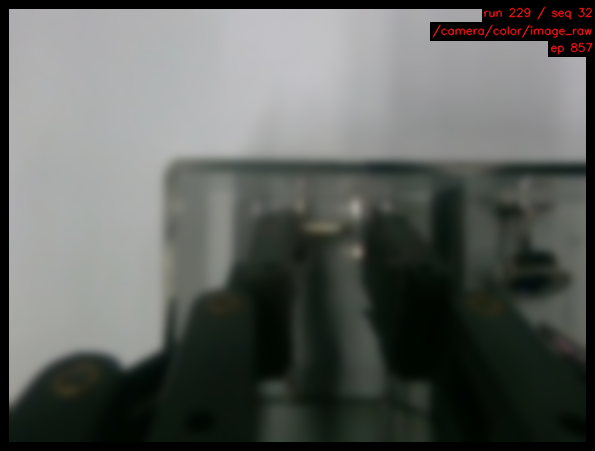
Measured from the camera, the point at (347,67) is 11.4 cm away.
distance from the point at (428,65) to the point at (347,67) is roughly 2.4 cm
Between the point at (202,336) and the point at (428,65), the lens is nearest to the point at (202,336).
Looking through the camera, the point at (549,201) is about 11.3 cm away.
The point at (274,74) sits 11.4 cm from the camera.
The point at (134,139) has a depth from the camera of 11.4 cm.
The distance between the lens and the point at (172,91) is 11.4 cm.
